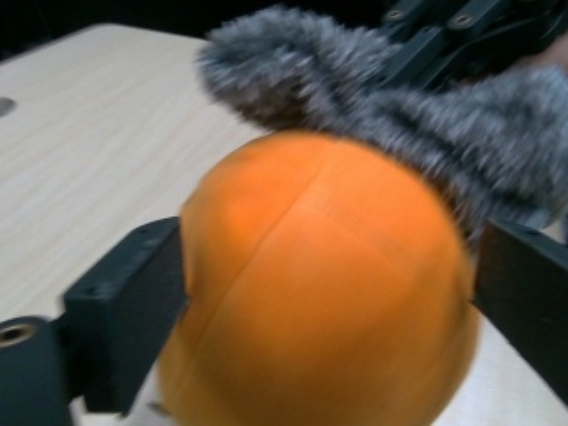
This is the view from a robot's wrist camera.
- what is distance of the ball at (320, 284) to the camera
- about 8.4cm
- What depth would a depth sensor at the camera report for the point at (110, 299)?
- about 6.2cm
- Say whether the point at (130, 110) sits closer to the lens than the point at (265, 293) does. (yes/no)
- no
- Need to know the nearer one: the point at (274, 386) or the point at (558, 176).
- the point at (274, 386)
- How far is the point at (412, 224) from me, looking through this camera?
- about 9.6cm
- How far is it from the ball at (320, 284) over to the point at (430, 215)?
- about 4.0cm
